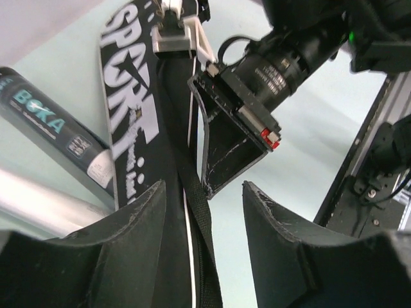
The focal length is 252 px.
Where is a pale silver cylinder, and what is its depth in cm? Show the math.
Position in the image: (38, 205)
Edges: (38, 228), (54, 190)
Span in the image = √((54 − 38)² + (228 − 190)²) = 41 px
Real span ≈ 6.1 cm
Depth = focal length × real span / span in the image = 252 × 6.1 / 41 = 37.5 cm
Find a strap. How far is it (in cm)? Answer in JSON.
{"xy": [204, 224], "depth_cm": 23.9}
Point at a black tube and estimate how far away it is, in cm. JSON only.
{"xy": [51, 125], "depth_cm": 42.9}
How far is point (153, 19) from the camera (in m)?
0.483
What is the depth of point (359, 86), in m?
0.608
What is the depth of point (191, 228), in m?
0.242
